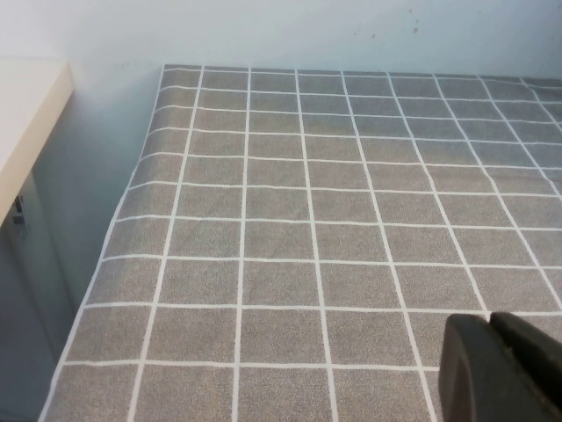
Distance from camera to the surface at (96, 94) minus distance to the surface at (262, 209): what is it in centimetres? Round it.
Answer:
The surface at (96, 94) sits 21 cm further back.
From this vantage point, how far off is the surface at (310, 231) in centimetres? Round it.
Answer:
Looks like 37 cm.
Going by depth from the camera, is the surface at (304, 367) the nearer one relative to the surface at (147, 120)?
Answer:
Yes.
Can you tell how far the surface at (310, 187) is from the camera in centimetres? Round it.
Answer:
It's roughly 41 cm from the lens.
